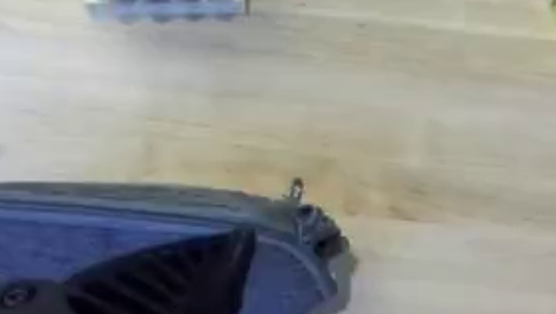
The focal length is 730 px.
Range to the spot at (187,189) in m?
0.456
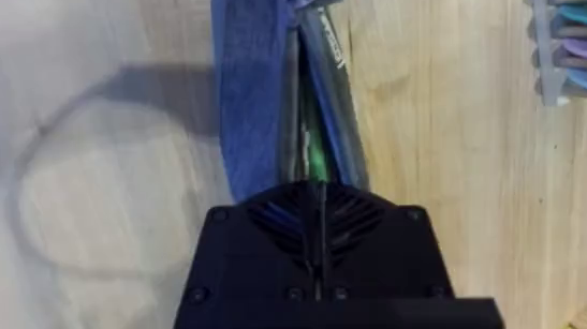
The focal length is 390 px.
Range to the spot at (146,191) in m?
0.280
